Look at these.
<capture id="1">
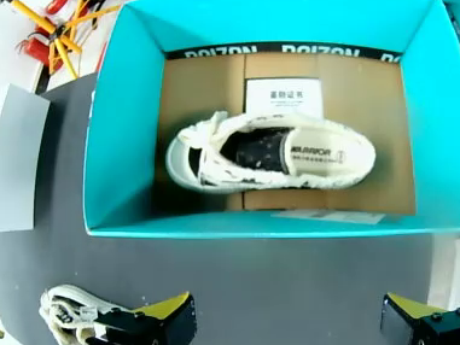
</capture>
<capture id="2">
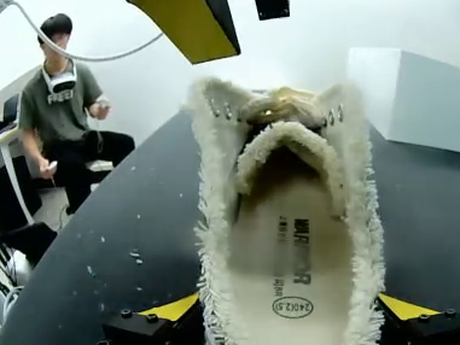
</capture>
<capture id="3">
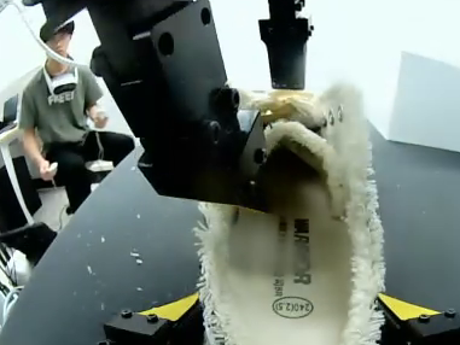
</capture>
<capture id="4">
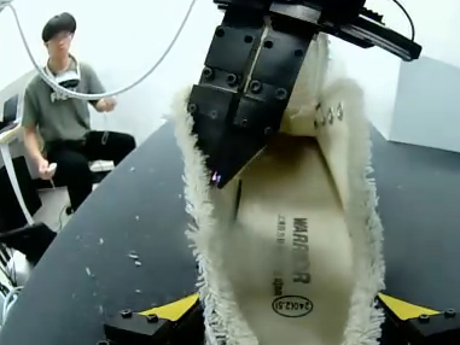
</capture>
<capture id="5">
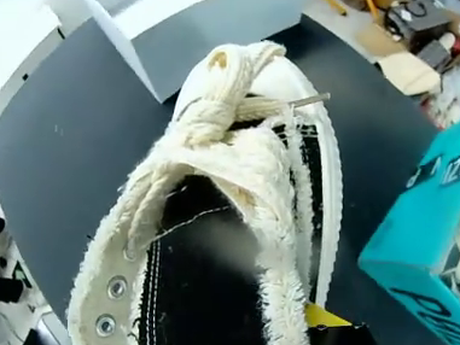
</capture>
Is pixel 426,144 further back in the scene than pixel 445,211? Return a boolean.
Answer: true
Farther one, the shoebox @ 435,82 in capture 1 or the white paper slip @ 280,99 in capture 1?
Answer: the white paper slip
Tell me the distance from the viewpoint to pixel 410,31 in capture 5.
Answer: 102.5 cm
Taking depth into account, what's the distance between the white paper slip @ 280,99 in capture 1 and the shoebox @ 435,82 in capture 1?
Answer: 21.7 cm
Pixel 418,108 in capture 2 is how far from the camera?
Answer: 29.0 cm
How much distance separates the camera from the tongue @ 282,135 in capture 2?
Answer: 12.1 cm
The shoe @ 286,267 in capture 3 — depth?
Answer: 11.3 cm
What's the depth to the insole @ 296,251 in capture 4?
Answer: 11.8 cm
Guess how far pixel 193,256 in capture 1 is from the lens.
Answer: 35.8 cm
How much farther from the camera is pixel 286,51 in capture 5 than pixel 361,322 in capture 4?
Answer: 33.2 cm
